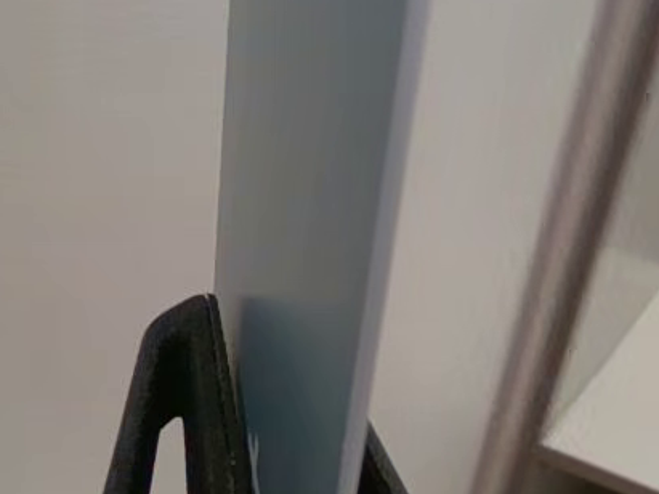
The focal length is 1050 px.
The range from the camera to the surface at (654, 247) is 42 inches.
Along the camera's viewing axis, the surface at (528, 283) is 33 inches out.
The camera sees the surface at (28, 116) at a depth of 10 inches.
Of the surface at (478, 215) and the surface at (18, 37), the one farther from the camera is the surface at (478, 215).
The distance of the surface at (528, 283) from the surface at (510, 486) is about 9 inches.
